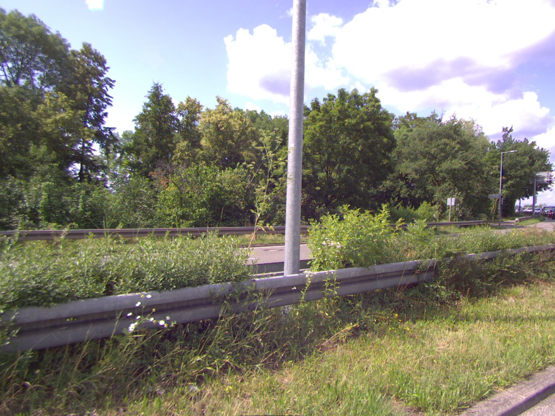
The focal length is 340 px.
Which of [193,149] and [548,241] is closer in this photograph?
[548,241]

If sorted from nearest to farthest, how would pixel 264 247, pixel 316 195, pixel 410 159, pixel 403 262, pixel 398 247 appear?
pixel 403 262
pixel 398 247
pixel 264 247
pixel 316 195
pixel 410 159

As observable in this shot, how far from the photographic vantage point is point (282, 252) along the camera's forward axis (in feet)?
12.0

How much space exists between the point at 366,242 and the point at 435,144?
3203cm

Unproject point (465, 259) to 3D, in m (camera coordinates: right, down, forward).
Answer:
(2.86, 0.75, 5.23)

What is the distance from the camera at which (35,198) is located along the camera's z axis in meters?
13.9

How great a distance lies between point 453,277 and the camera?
16.8ft

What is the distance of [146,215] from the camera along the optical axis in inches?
681

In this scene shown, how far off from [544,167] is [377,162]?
44278mm

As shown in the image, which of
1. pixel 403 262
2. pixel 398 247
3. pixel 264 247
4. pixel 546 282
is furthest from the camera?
pixel 264 247

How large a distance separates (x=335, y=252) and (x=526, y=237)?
513cm

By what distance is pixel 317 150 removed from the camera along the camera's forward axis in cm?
2204

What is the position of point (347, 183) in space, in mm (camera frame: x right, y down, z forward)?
(4714, -1581, 23129)

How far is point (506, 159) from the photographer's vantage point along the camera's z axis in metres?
45.2

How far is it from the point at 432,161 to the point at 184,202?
81.0 feet

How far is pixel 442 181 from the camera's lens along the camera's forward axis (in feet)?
103

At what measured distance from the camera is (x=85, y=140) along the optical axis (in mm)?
33349

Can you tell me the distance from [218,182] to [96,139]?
84.0 ft

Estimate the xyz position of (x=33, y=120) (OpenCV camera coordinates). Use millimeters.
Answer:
(-22317, -7682, 30930)

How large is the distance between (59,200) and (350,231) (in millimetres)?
14749

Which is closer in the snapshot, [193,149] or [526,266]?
[526,266]

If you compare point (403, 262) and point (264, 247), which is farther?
point (264, 247)

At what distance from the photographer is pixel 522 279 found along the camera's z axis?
237 inches
